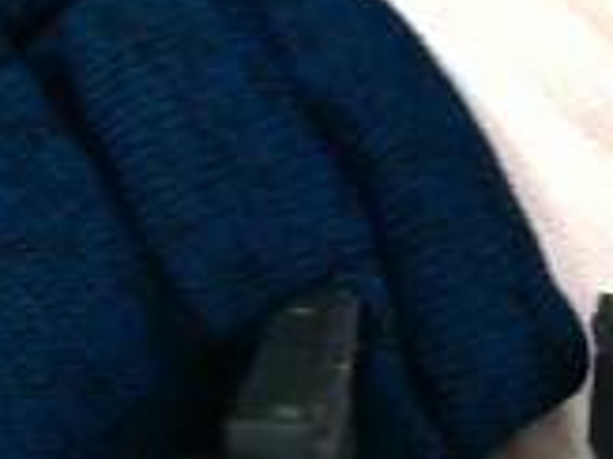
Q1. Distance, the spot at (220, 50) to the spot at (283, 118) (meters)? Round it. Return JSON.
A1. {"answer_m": 0.01}

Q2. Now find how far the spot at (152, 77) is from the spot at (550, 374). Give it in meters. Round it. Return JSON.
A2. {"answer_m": 0.06}

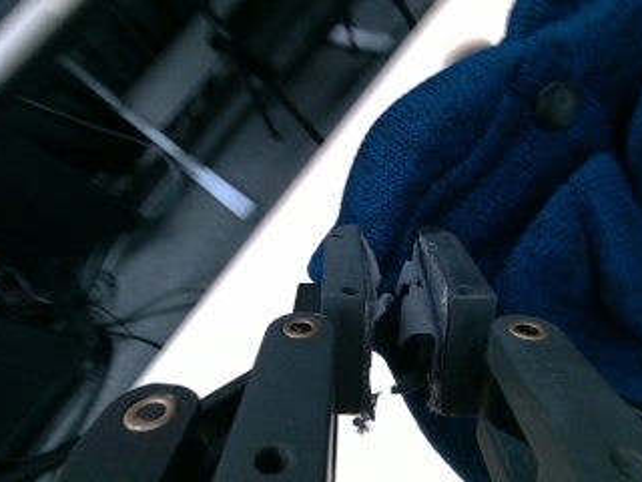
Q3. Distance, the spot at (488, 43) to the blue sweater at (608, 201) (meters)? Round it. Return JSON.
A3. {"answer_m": 0.36}

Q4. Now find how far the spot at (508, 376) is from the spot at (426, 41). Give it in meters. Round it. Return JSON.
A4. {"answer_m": 0.45}

